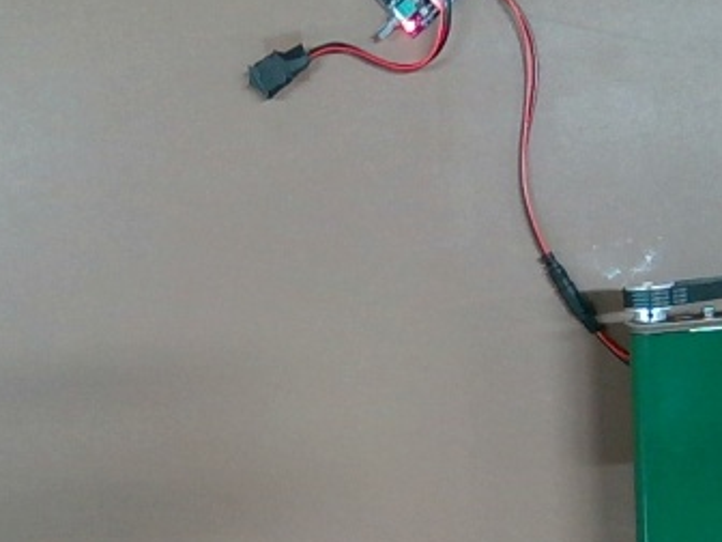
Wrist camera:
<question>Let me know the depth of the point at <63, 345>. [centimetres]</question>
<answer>55.3 centimeters</answer>
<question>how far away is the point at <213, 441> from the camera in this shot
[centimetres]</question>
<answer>55.6 centimeters</answer>
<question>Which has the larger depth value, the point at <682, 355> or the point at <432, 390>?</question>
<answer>the point at <432, 390></answer>
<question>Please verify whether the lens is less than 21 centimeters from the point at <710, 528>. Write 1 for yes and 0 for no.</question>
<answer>0</answer>
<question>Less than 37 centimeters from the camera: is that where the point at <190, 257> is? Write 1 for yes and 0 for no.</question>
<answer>0</answer>
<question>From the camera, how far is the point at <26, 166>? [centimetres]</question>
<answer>54.4 centimeters</answer>
